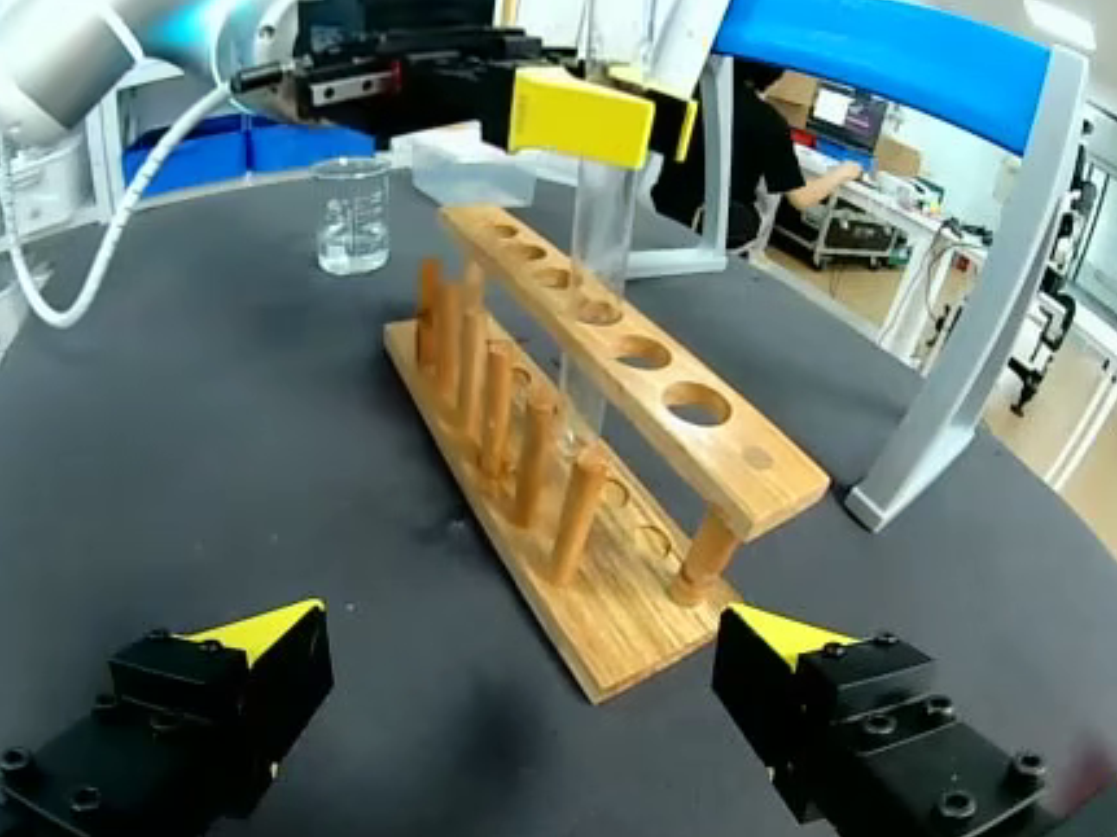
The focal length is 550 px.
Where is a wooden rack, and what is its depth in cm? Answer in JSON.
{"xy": [628, 592], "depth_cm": 18.9}
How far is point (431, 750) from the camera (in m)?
0.15
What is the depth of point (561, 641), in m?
0.18
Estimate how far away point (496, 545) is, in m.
0.21
